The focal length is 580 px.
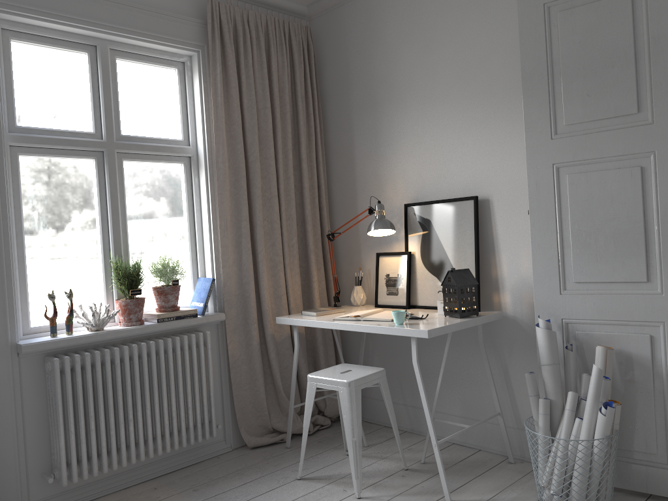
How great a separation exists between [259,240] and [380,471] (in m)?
1.45

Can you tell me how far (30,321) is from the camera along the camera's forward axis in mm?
2808

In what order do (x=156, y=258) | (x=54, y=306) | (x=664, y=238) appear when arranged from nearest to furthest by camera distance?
1. (x=664, y=238)
2. (x=54, y=306)
3. (x=156, y=258)

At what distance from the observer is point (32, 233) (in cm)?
284

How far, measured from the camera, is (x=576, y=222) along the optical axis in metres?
2.62

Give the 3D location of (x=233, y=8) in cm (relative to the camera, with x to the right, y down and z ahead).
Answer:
(-60, -144, 347)

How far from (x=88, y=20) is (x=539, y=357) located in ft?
9.13

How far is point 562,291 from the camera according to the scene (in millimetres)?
2675

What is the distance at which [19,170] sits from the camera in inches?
110

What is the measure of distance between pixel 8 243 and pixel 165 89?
1.26 meters

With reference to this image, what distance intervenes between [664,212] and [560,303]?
0.59 m

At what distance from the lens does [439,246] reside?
3.25 metres

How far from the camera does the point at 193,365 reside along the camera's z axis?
3.16m

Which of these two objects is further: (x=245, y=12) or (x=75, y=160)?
(x=245, y=12)

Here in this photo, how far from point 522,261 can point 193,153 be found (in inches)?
77.2

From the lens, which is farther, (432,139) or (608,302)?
(432,139)

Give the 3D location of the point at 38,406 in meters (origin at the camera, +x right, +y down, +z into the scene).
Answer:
(-1.39, 0.74, 2.73)

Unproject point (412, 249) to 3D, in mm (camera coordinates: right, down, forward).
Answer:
(460, 6, 3385)

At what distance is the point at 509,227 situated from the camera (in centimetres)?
300

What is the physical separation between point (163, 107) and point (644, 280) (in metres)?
2.65

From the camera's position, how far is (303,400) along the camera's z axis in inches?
144

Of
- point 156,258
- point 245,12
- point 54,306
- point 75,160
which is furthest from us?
point 245,12
